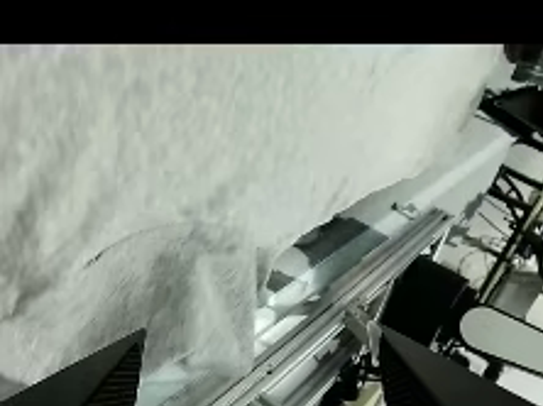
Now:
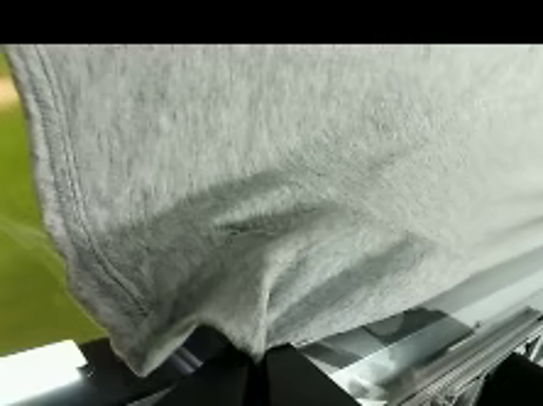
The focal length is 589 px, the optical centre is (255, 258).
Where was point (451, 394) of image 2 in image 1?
[363, 303]
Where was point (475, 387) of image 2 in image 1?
[385, 291]
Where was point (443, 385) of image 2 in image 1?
[356, 294]
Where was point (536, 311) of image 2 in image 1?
[441, 211]
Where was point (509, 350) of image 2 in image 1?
[416, 253]
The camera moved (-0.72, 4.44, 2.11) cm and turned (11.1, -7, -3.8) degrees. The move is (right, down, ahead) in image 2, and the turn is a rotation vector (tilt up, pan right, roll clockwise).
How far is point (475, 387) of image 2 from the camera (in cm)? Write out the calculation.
Same point in image 1: (385, 291)
Lens distortion: small
Without the rotation = (385, 291) rotated by (-11.1, 7, 3.8) degrees = (462, 423)
Shift in y = 423 - 387 = 36 px
Pixels from centre = 423 - 258 = 165 px
Depth = (focal length * move down - pixels from centre * move ahead) / shift = (589 * 4.44 - 165 * 2.11) / 36 = (2615.16 - 348.15) / 36 = 2267.01 / 36 = 63.0 cm
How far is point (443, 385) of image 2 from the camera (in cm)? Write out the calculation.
Same point in image 1: (356, 294)
Lens distortion: small
Without the rotation = (356, 294) rotated by (-11.1, 7, 3.8) degrees = (430, 424)
Shift in y = 424 - 385 = 39 px
Pixels from centre = 424 - 258 = 166 px
Depth = (focal length * move down - pixels from centre * move ahead) / shift = (589 * 4.44 - 166 * 2.11) / 39 = (2615.16 - 350.26) / 39 = 2264.9 / 39 = 58.1 cm
